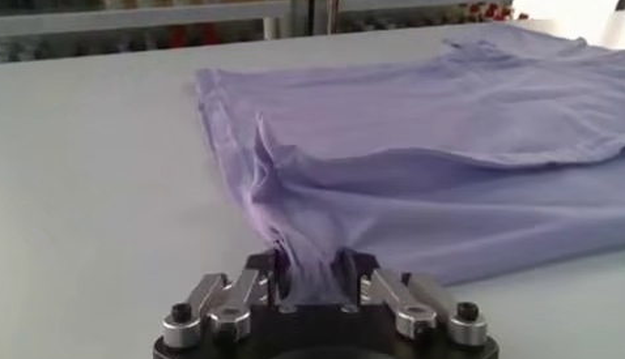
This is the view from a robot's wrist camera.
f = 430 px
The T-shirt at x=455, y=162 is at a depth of 11.9 inches.
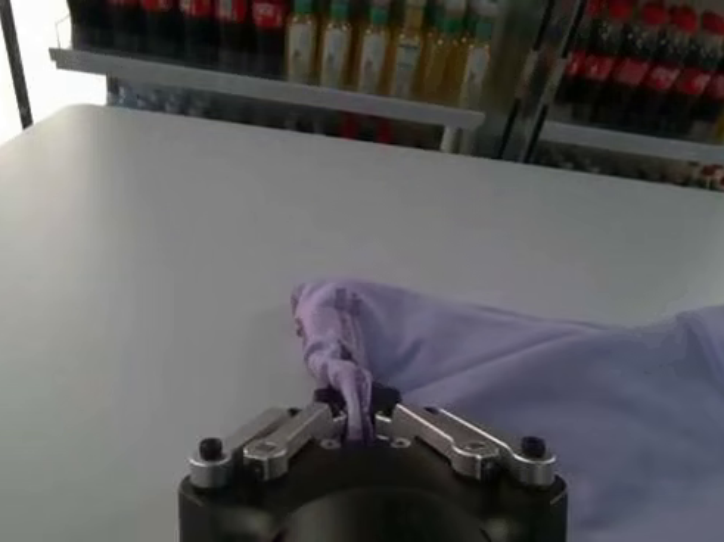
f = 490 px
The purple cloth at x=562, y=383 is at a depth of 10.4 inches.
